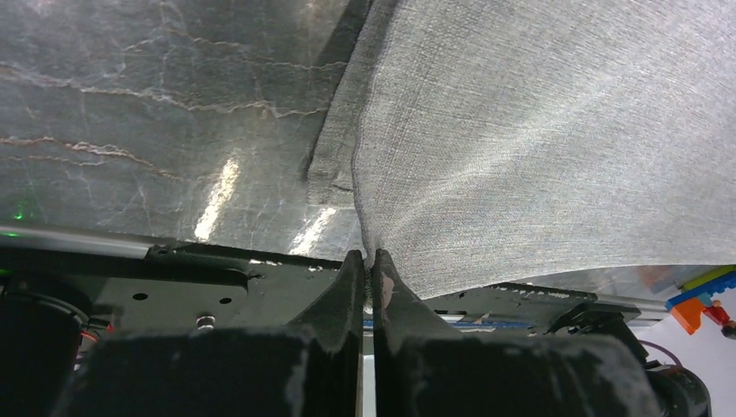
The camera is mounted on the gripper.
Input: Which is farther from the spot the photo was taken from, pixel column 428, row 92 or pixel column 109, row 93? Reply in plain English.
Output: I think pixel column 428, row 92.
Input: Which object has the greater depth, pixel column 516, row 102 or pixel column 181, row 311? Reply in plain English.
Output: Probably pixel column 181, row 311.
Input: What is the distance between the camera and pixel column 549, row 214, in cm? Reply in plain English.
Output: Depth: 20.6 cm.
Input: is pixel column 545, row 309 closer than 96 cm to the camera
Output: yes
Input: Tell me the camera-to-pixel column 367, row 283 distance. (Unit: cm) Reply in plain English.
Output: Around 11.2 cm.
